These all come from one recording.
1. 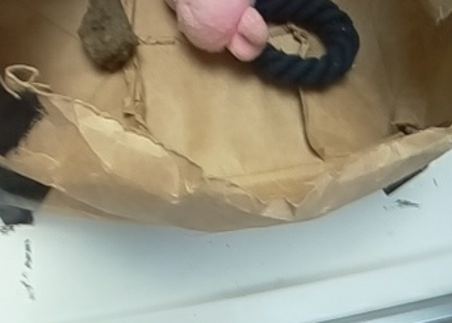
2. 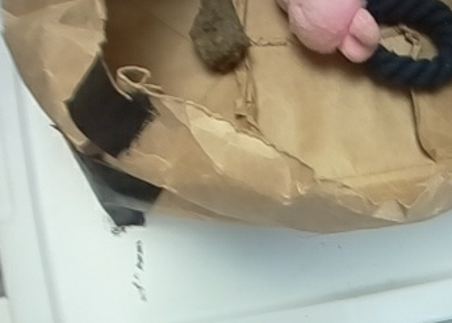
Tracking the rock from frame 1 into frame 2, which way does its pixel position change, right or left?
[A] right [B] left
A
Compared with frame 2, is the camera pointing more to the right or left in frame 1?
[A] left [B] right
B
